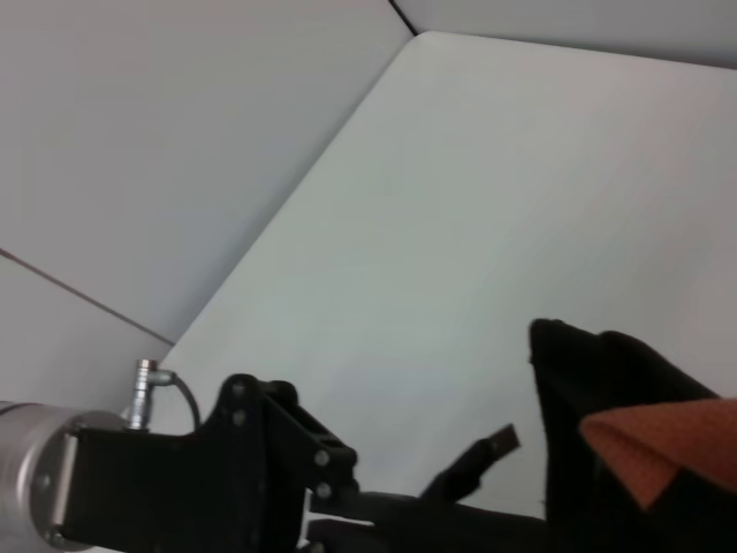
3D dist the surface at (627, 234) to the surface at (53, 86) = 48 centimeters.
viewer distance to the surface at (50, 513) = 27 centimeters.
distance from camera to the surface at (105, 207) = 66 centimeters.
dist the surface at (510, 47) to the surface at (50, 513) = 52 centimeters.
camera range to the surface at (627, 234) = 45 centimeters.
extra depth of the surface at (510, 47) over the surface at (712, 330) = 23 centimeters.
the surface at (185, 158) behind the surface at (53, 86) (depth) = 9 centimeters.
